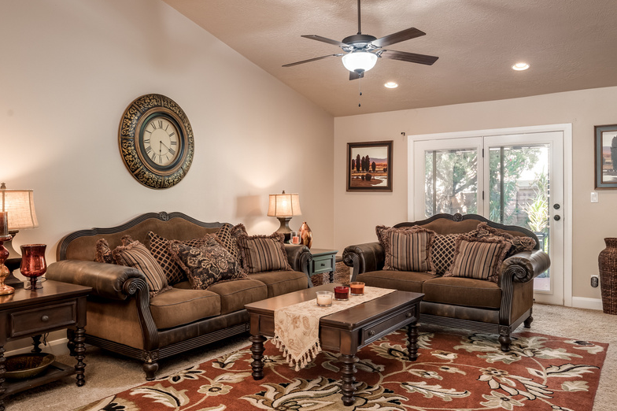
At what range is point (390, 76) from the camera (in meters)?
5.67

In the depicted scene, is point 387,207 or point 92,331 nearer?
point 92,331

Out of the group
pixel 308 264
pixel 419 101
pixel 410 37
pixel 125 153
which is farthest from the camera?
pixel 419 101

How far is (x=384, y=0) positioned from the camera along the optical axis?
4058 millimetres

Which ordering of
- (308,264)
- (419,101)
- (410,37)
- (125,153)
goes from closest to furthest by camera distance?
(410,37), (125,153), (308,264), (419,101)

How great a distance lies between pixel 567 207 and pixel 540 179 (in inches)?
16.6

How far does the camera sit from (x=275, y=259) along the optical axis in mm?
4855

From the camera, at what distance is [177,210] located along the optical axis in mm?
4771

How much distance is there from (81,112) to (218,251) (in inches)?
63.4

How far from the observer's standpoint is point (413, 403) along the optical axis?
2.93 m

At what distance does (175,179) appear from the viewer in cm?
468

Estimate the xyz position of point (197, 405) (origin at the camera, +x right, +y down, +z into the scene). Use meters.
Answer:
(-0.64, 1.15, 2.84)

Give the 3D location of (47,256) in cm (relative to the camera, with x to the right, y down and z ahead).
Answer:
(-200, 39, 371)

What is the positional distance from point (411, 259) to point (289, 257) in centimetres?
122

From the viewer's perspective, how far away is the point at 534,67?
5.12 m

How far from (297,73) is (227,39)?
987 mm

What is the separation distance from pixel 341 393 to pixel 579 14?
3435 millimetres

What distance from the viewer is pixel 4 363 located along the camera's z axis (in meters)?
2.75

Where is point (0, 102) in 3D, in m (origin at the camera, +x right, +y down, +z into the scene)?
(-2.20, -0.73, 3.41)

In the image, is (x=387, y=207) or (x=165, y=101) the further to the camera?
(x=387, y=207)

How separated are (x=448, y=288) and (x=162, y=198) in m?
2.71

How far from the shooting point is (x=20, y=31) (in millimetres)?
3516

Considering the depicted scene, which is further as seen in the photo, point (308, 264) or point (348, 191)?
point (348, 191)
